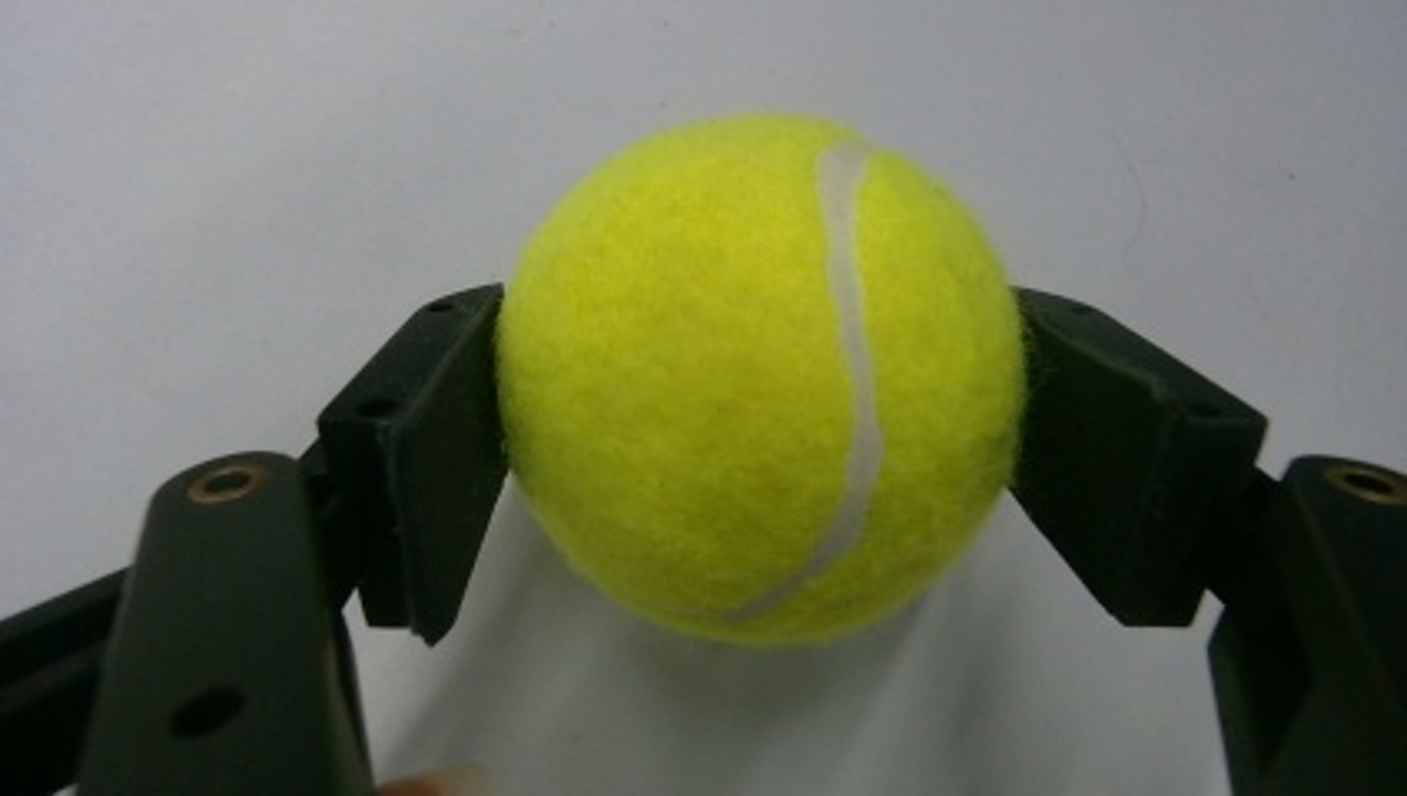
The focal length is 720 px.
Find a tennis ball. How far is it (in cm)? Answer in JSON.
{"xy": [764, 383], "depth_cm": 7.3}
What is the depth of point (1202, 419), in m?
0.072
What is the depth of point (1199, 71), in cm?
18.9
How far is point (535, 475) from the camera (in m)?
0.086
